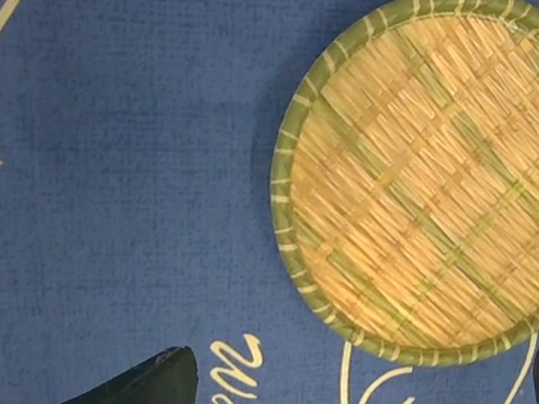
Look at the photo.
The axial distance from the jaws to the cloth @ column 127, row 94 is 14.3 centimeters.
In the left-right direction, the cloth is displaced from the claw by 10.2 centimeters to the left.
